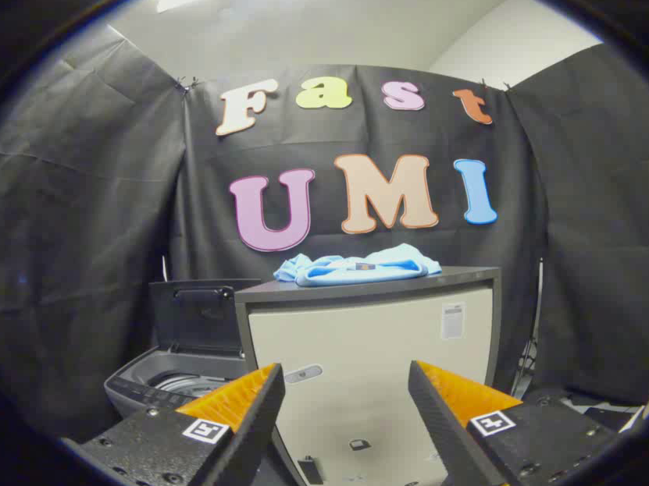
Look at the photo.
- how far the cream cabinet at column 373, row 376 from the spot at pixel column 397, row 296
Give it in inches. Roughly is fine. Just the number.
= 4
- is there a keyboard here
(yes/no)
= no
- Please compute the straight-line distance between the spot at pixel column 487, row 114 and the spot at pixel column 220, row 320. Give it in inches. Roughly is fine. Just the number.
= 53
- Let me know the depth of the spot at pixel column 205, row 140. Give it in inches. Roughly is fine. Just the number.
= 33
